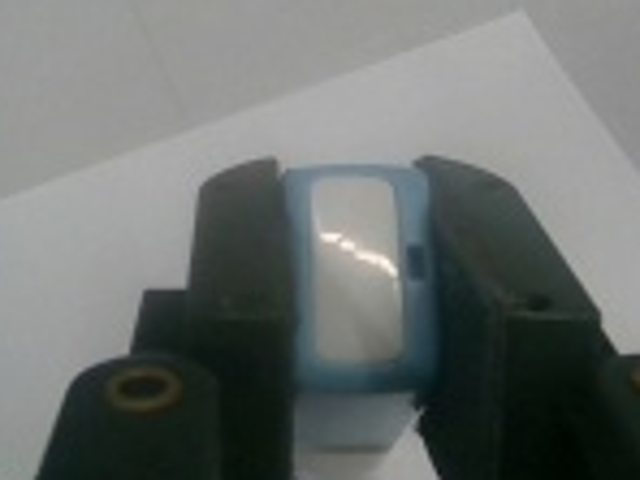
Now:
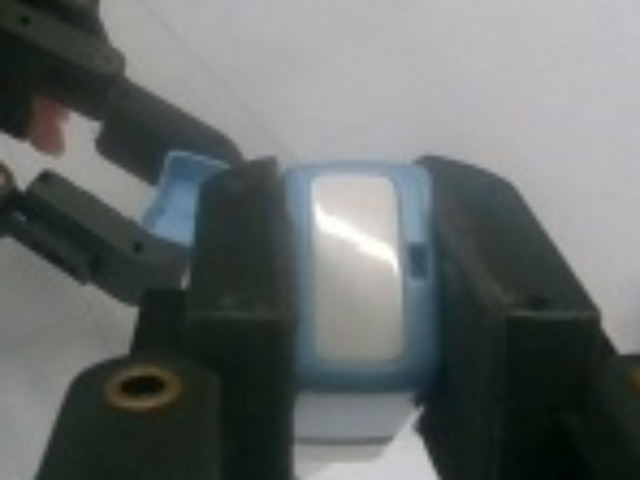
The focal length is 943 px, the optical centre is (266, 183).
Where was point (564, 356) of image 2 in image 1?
on the gripper
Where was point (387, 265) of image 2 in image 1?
moved
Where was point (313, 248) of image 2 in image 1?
moved
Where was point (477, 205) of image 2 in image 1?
on the gripper
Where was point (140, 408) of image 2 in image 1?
on the gripper
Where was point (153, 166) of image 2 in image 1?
out of view
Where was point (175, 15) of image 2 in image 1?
out of view
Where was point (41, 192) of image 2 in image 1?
out of view
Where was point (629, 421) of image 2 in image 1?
on the gripper
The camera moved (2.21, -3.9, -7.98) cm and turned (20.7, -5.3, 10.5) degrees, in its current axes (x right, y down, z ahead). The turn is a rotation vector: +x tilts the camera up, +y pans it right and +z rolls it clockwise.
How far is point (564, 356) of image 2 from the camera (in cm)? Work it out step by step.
Same point in image 1: it moves with the camera, so can't triangulate
Depth ≈ 7.5 cm
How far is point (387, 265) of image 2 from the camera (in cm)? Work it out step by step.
Same point in image 1: it moved, so can't triangulate
Depth ≈ 8.9 cm
